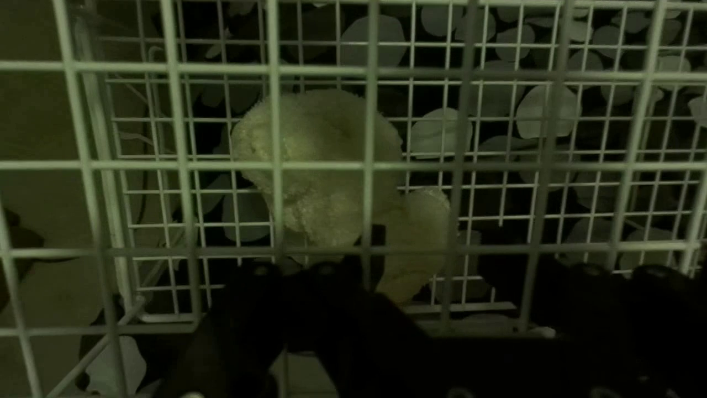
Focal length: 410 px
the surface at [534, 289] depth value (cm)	14.1
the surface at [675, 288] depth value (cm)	11.1
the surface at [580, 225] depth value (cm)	53.9
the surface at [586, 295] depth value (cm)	10.7
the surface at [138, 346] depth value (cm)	50.3
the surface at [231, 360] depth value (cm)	8.7
